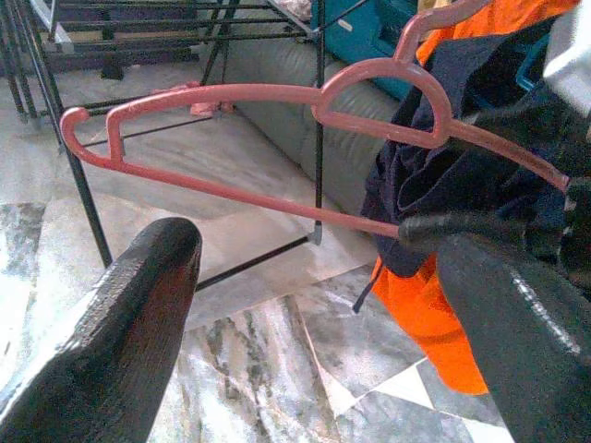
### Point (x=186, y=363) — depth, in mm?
about 776 millimetres

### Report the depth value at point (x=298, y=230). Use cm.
about 108.4 centimetres

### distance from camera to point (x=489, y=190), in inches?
about 16.0 inches

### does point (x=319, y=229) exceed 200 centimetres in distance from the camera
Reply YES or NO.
NO

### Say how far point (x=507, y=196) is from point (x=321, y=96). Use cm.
about 27.7 centimetres

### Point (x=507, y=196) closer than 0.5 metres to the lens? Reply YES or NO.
YES

